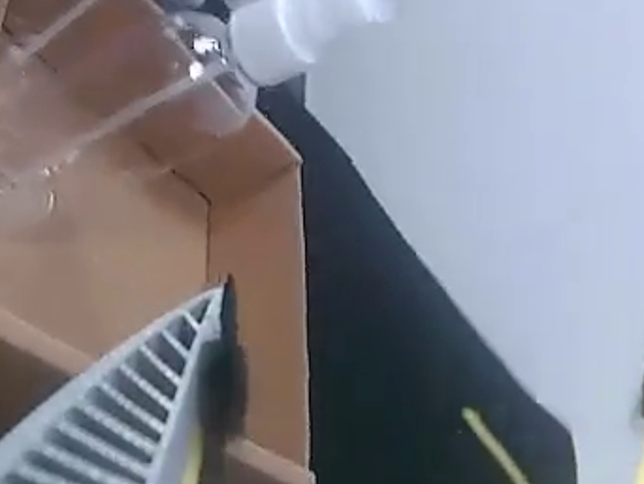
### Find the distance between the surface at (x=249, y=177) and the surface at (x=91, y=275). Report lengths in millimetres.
109 mm

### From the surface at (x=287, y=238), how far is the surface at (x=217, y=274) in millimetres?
37 mm

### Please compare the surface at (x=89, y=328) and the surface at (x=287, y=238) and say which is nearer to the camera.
the surface at (x=89, y=328)

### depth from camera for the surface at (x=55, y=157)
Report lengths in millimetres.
311 mm

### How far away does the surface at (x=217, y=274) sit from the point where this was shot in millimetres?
393 mm

